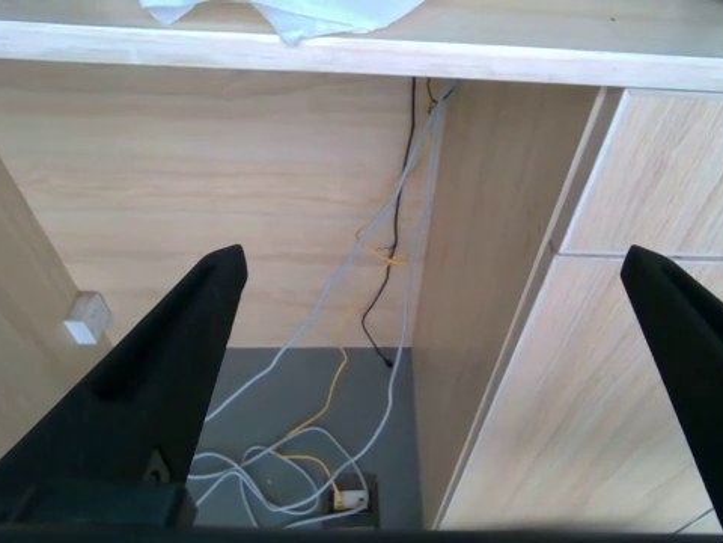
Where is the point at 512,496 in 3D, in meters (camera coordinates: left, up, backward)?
(-0.212, -0.317, -0.669)

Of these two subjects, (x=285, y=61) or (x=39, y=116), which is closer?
(x=285, y=61)

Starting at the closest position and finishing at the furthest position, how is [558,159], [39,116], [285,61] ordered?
[285,61], [558,159], [39,116]

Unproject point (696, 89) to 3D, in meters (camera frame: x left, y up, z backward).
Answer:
(-0.200, 0.108, -0.280)

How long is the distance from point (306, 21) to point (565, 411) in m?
0.44

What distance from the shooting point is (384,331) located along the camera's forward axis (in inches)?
45.52

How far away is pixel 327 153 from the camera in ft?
2.74

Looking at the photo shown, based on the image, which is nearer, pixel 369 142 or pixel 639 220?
pixel 639 220

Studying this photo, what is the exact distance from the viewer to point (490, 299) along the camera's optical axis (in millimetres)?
510

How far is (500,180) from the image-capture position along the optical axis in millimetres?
480

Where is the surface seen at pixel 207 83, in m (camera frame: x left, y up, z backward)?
(0.230, 0.280, -0.762)

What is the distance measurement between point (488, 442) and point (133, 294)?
847 millimetres

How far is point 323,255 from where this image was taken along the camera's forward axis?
1004 millimetres

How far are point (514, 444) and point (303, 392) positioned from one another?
65.3 centimetres

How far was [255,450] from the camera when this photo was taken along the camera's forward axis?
3.467 feet

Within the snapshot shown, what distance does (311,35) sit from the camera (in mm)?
253

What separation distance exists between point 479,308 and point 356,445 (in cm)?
62.3

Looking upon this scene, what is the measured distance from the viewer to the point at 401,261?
39.23 inches

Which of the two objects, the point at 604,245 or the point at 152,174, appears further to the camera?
the point at 152,174

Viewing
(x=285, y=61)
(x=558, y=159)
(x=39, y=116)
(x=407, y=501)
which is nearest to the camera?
(x=285, y=61)

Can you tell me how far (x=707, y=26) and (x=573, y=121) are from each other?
0.297 ft

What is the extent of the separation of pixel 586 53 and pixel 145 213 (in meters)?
0.85

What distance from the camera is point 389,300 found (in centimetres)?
108.1
